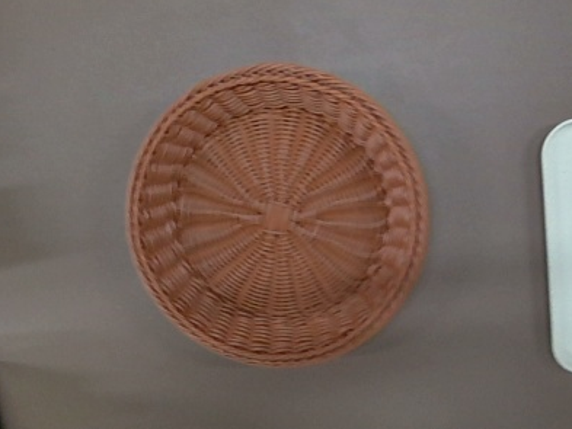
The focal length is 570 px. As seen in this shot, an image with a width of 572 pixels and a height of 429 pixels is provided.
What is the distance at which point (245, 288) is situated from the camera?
0.601m

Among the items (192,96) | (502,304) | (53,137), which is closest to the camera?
(192,96)

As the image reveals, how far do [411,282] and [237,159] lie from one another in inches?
8.48

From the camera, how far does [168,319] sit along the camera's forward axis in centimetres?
62.5

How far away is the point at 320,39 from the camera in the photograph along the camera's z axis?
22.65 inches

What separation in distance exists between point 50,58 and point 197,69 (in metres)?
0.156

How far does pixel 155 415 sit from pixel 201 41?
1.363ft

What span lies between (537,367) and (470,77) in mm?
313

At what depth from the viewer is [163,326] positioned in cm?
63.0

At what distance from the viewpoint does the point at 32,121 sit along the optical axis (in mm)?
622

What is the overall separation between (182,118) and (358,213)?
0.644 ft

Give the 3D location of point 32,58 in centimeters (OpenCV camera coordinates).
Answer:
(-26.3, -16.1, 61.5)

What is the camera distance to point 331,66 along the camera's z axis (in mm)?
577

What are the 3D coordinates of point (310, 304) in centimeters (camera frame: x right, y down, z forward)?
(2.7, 9.6, 59.3)

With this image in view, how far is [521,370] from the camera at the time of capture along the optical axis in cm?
58.6

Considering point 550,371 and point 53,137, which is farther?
point 53,137

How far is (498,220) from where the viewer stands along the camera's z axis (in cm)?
57.2

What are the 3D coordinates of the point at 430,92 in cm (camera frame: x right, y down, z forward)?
(14.4, -12.1, 56.7)

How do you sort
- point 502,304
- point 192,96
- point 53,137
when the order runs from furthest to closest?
point 53,137 → point 502,304 → point 192,96

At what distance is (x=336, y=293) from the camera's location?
58.8 cm

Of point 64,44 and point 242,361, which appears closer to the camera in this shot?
point 242,361

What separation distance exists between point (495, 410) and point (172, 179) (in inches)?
16.82
